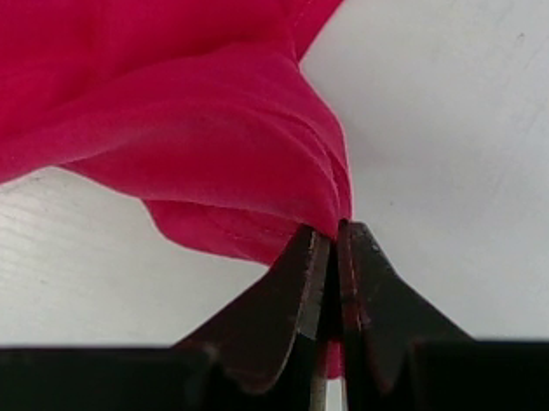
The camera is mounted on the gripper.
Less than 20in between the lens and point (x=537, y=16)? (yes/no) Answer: Yes.
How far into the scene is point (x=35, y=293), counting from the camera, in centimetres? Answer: 26.6cm.
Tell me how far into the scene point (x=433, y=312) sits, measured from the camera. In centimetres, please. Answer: 9.3cm.
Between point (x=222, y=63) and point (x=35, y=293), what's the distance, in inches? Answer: 4.4in.
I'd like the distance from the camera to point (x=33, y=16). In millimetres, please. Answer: 234mm.
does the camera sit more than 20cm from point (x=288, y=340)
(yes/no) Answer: No.
